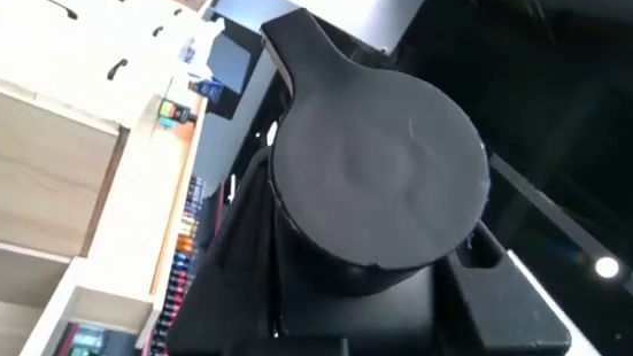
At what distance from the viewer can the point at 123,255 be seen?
100.8 centimetres

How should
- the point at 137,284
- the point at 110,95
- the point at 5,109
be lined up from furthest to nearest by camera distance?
the point at 137,284
the point at 110,95
the point at 5,109

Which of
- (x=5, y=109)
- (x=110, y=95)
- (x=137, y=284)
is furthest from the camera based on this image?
(x=137, y=284)

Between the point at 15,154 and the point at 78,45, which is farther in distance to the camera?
the point at 78,45

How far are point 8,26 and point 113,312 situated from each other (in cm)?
64.7

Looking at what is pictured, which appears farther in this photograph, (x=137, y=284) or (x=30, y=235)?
(x=137, y=284)

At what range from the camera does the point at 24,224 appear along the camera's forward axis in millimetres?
682

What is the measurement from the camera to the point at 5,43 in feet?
2.222

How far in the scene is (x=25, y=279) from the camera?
721 millimetres

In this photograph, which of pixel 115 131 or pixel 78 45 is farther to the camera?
pixel 78 45

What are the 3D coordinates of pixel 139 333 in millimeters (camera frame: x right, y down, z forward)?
(-406, 357, 846)

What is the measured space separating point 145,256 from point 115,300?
19.1cm

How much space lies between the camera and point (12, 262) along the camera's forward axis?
27.47 inches

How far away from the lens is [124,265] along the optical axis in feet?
3.221

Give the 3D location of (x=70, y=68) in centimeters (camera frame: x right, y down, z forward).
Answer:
(-49.1, -21.9, 73.0)

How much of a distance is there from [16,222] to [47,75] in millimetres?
278

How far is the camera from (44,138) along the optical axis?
619mm

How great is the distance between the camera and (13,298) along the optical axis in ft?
2.403

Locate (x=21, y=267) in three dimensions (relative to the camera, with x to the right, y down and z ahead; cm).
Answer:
(-57.2, 17.3, 70.6)

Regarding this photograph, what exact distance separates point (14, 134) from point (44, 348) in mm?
359

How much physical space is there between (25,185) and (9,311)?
28.8 centimetres

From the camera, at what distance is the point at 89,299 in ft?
2.653

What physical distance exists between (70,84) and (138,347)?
0.588 metres
